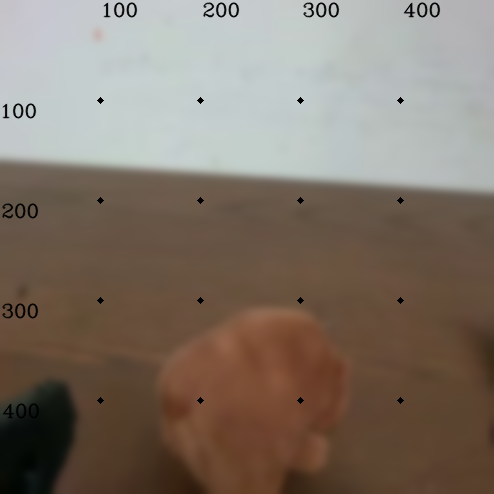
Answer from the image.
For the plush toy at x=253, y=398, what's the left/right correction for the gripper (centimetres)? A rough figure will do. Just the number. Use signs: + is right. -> -1
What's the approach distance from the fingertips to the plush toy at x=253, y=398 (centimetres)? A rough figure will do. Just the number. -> 9
